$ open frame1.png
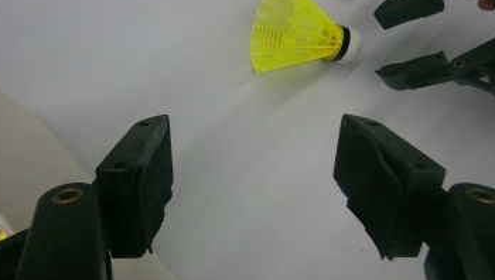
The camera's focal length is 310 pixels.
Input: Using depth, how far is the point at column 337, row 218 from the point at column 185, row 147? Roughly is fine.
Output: 0.12 m
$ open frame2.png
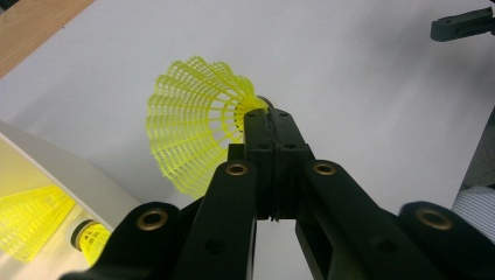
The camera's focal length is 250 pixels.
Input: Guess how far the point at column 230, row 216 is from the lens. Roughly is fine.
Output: 0.06 m
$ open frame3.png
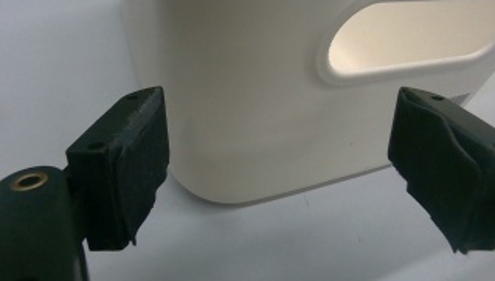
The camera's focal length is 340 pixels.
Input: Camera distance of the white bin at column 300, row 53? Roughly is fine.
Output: 0.10 m
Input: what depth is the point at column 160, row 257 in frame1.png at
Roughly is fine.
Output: 0.20 m
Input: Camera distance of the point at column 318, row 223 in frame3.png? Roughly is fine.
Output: 0.17 m
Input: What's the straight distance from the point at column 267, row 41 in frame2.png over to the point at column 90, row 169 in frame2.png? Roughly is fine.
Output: 0.25 m
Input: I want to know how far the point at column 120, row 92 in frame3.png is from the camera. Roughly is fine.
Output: 0.22 m
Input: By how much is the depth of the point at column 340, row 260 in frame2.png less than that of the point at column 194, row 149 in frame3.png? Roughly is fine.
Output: 0.08 m
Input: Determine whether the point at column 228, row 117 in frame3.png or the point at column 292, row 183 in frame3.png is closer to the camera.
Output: the point at column 228, row 117 in frame3.png
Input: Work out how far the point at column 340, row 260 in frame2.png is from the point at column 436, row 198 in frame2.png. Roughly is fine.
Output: 0.30 m
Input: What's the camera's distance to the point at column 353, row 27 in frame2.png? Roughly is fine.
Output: 0.35 m
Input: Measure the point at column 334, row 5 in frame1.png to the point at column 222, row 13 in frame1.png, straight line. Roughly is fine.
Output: 0.10 m
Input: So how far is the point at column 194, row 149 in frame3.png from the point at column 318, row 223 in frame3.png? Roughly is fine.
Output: 0.08 m
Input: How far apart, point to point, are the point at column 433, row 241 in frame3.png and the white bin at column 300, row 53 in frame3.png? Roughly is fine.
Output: 0.14 m
